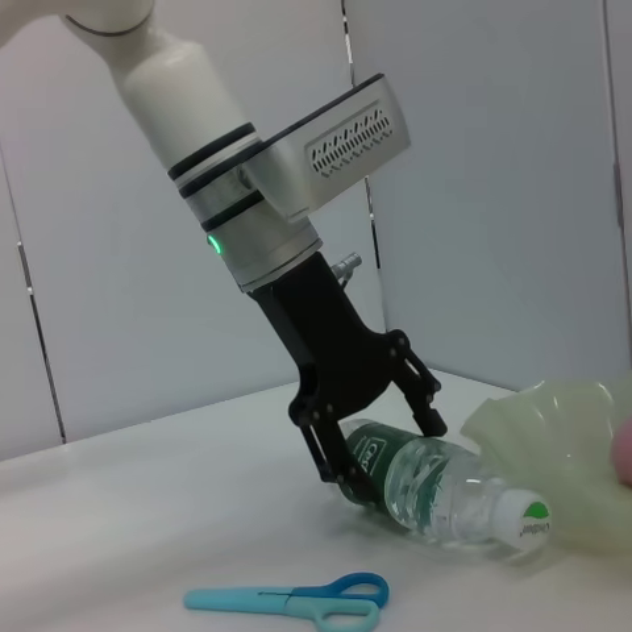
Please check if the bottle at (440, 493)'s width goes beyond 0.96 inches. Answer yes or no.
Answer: yes
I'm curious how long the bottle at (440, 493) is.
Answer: 5.1 inches
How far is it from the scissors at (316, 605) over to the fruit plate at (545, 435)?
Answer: 9.1 inches
